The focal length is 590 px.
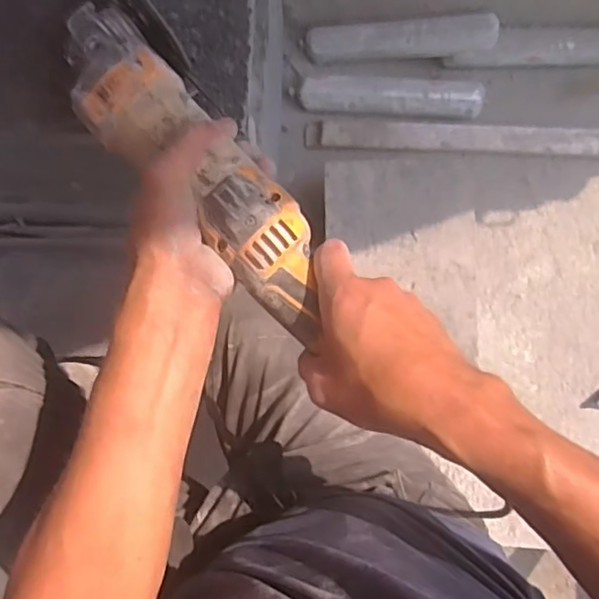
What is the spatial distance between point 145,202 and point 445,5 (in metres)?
0.64

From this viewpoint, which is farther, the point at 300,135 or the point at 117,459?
the point at 300,135

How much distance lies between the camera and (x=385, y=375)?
333 millimetres

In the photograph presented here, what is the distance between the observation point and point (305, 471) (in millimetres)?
517

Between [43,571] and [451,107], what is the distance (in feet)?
2.57

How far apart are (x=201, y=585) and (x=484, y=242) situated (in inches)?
26.07

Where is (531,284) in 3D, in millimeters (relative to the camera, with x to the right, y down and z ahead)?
(343, -23, 890)

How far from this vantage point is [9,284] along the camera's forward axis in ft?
2.73

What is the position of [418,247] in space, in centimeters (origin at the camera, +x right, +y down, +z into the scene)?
(15.5, -6.8, 78.3)

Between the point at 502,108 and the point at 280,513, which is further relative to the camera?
the point at 502,108

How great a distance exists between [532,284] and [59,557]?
2.489ft

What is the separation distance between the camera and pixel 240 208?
15.04 inches

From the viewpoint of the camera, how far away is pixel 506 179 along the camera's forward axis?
90.1 cm

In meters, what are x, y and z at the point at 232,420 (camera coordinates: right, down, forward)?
(-0.071, 0.127, 0.618)

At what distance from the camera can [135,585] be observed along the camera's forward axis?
0.34 metres

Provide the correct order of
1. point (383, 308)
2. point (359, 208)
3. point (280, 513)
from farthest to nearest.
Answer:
point (359, 208), point (280, 513), point (383, 308)

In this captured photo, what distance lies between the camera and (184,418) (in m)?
0.37

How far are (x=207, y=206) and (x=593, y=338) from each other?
27.79 inches

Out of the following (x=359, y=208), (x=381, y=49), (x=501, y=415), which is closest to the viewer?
(x=501, y=415)

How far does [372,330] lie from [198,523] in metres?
0.25

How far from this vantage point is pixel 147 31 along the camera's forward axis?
437mm

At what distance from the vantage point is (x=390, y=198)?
0.78 m

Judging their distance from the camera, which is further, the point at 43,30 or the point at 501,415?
the point at 43,30
